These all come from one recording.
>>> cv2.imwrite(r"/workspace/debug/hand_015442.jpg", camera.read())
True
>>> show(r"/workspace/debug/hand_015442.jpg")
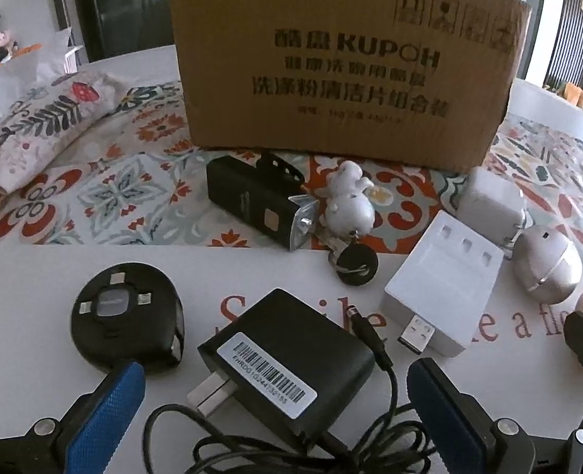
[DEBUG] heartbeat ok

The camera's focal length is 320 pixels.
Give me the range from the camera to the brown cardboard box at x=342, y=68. 17.7 cm
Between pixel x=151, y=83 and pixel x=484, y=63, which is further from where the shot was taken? Pixel x=151, y=83
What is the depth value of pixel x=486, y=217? 17.4 cm
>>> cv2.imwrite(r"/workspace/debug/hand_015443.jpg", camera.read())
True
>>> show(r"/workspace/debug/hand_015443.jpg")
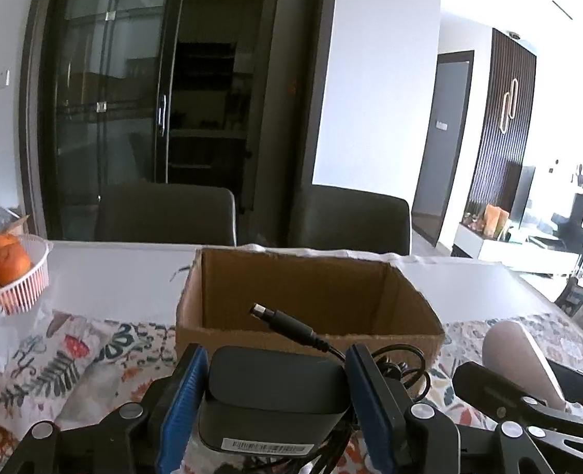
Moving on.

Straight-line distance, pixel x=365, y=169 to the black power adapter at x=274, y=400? 158.3 cm
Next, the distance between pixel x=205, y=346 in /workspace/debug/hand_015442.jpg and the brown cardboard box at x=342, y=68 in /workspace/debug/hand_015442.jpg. 17.2 cm
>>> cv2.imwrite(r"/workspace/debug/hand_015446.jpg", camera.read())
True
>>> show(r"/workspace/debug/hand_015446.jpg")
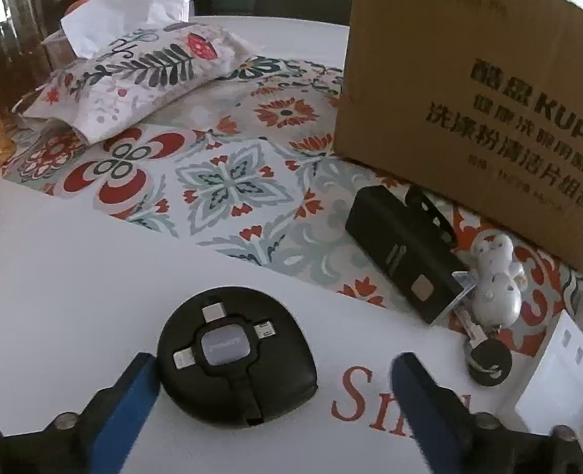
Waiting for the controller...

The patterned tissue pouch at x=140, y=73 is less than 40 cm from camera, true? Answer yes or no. Yes
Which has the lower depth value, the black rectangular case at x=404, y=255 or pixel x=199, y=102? The black rectangular case at x=404, y=255
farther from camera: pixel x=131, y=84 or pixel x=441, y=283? Pixel x=131, y=84
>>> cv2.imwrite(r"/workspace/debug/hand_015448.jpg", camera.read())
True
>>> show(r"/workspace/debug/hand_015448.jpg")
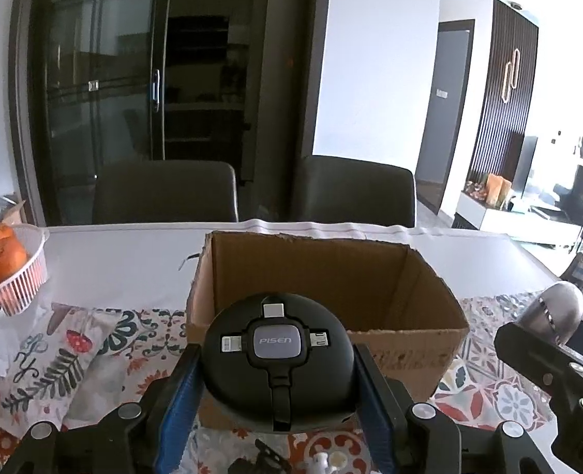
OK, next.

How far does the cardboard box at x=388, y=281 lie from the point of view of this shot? 36.5 cm
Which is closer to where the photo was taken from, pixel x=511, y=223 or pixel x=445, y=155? Pixel x=511, y=223
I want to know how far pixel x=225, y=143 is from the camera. 165.0 cm
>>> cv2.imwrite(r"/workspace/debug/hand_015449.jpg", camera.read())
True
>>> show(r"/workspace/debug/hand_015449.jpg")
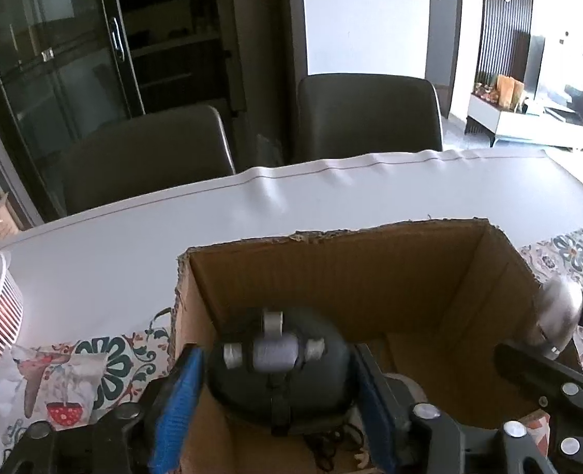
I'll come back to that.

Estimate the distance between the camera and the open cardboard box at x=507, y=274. 19.6 cm
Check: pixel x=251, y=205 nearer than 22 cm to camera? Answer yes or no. No
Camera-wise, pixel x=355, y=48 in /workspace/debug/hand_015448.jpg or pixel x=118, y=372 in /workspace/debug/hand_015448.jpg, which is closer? Pixel x=118, y=372 in /workspace/debug/hand_015448.jpg
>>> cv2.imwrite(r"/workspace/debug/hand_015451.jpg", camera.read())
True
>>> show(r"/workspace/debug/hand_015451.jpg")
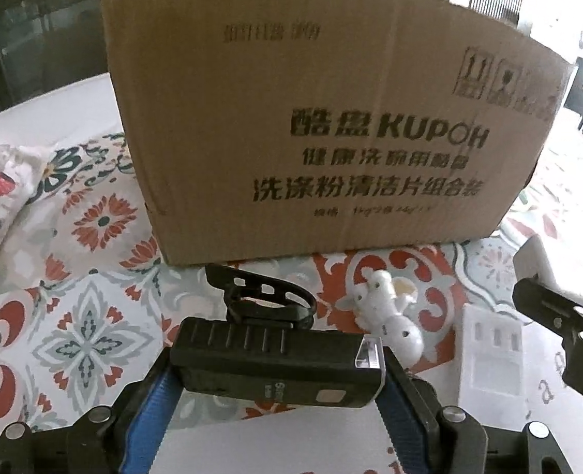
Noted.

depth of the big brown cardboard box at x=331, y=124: 12.4 cm
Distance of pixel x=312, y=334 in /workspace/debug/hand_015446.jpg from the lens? 13.1 cm
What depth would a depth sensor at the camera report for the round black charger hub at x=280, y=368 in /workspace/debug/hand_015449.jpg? 9.2 cm
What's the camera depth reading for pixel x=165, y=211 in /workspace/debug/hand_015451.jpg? 14.2 cm
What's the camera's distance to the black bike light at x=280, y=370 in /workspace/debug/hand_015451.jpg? 8.6 cm
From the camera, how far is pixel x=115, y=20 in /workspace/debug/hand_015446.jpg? 20.1 cm
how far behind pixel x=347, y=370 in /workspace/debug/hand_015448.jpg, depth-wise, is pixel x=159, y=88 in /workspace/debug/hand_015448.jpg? 120.6 cm
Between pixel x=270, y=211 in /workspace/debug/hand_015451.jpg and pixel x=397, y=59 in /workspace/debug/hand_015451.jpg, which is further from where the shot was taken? Pixel x=270, y=211 in /workspace/debug/hand_015451.jpg
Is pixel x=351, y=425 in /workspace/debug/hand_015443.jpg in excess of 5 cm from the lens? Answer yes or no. Yes
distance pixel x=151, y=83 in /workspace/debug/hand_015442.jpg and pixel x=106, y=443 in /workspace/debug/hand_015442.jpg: 44.0 cm
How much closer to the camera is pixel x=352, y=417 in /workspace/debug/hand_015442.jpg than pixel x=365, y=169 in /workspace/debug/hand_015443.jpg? 146.0 cm
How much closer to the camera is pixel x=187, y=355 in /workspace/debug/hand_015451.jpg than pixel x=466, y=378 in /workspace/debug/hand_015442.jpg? 3.6 cm
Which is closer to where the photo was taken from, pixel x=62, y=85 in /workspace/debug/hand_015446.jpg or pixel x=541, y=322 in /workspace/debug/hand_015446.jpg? Pixel x=541, y=322 in /workspace/debug/hand_015446.jpg
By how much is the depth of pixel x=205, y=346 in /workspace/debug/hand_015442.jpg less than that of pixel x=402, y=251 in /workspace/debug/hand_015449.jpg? 10.8 cm
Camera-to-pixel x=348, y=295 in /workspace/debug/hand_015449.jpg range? 23.5 cm
